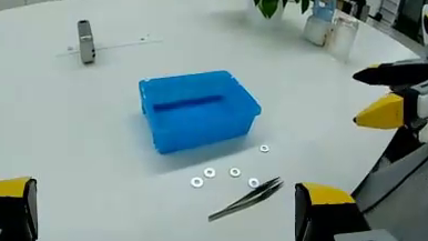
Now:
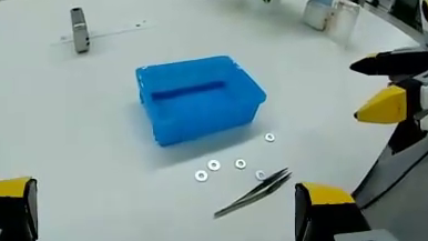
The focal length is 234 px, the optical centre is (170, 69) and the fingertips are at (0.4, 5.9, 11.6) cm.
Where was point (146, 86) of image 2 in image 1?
[149, 98]
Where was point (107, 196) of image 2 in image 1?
[107, 198]
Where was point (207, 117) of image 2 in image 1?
[205, 128]
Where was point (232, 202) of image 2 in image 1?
[225, 206]
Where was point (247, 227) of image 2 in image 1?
[240, 231]
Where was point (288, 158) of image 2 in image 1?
[282, 167]
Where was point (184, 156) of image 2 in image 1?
[182, 163]
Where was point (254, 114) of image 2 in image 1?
[249, 127]
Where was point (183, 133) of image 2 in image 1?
[181, 143]
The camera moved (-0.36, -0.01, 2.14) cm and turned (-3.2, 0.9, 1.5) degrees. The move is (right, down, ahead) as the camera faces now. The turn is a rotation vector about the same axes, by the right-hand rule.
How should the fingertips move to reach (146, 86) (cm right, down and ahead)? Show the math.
Match in image 1: (149, 98)
Lens distortion: small
With the camera's turn undone = (149, 98) rotated by (3.2, -0.9, -1.5) degrees = (146, 85)
Parallax in y = 85 - 86 = -1 px, too small to triangulate
Depth by eye ~ 36.9 cm
Right of the camera = (x - centre x) * depth / focal length = (146 - 170) * 36.9 / 234 = -3.8 cm
Down from the camera = (y - centre y) * depth / focal length = (86 - 69) * 36.9 / 234 = 2.7 cm
Offset = (right, down, depth) - fingertips = (-3.8, 2.7, 36.9) - (0.4, 5.9, 11.6) = (-4.2, -3.2, 25.3) cm
Between the fingers? no
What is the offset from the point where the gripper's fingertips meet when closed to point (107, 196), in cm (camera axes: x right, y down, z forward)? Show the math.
Match in image 1: (107, 198)
Lens distortion: too large to triangulate
Depth by eye ~ 23.8 cm
Right of the camera ~ -7.4 cm
Down from the camera ~ 14.8 cm
Offset = (right, down, depth) - fingertips = (-7.4, 14.8, 23.8) - (0.4, 5.9, 11.6) = (-7.8, 8.9, 12.2) cm
Between the fingers? no
